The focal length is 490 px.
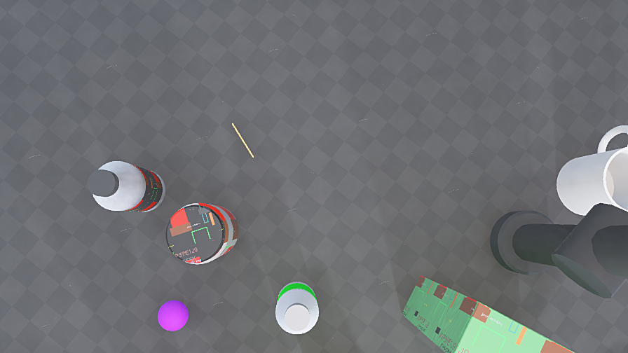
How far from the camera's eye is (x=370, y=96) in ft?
2.37

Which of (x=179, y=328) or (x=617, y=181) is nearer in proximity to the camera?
(x=179, y=328)

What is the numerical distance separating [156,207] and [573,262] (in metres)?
0.53

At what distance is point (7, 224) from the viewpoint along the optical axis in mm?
686

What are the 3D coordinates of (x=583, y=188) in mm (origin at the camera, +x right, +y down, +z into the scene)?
(359, 16, 657)

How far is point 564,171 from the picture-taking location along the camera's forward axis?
2.330 ft

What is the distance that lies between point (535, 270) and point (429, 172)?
0.638ft

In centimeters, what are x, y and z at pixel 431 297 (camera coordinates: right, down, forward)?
(14.6, 15.1, 61.6)

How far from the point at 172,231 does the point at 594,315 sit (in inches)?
23.59

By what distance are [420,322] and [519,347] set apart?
147 mm

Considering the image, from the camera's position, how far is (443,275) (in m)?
0.70

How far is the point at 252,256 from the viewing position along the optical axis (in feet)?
2.29

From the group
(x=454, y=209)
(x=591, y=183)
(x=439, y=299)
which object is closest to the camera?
(x=439, y=299)

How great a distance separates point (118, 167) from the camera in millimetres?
578

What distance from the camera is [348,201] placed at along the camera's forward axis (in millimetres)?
708

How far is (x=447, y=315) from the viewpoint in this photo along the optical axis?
538mm

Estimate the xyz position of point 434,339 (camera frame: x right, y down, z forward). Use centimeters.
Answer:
(13.2, 17.8, 54.0)

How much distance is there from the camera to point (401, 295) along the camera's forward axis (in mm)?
700

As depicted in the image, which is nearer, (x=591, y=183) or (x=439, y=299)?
(x=439, y=299)

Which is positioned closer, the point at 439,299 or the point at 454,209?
the point at 439,299

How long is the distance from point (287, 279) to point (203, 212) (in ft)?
0.61

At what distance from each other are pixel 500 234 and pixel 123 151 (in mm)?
540

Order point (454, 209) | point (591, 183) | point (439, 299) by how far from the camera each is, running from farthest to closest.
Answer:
point (454, 209) → point (591, 183) → point (439, 299)
